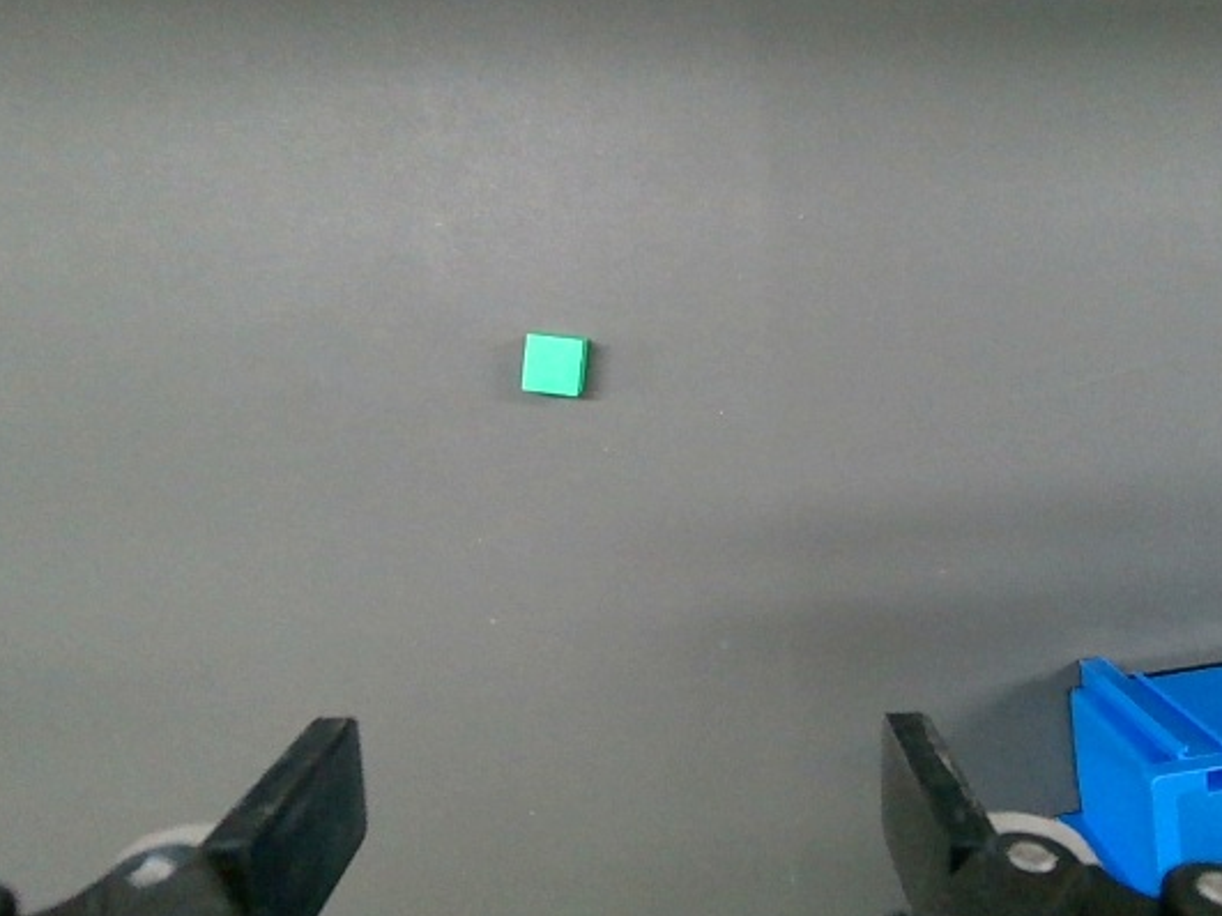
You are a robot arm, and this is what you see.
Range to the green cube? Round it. 0.57m
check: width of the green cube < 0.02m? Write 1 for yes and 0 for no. 0
